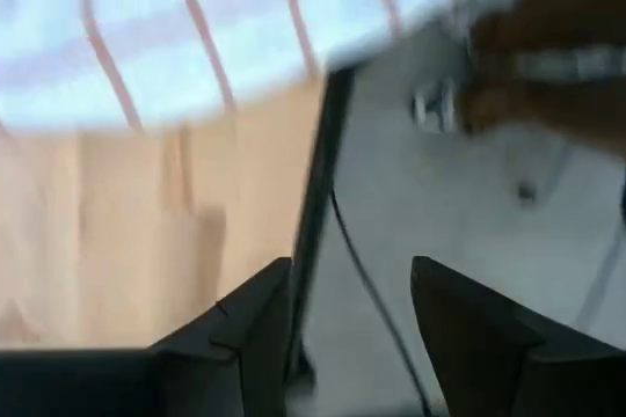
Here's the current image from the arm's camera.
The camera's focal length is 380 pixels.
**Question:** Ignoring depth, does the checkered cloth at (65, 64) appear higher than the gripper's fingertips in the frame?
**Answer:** Yes

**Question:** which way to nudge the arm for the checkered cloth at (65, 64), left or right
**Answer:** Left

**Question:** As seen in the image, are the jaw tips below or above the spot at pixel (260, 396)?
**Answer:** Above

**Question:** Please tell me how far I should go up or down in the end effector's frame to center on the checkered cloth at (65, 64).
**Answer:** 6.2 centimetres up

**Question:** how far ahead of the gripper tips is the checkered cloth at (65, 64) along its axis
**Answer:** About 12.3 centimetres

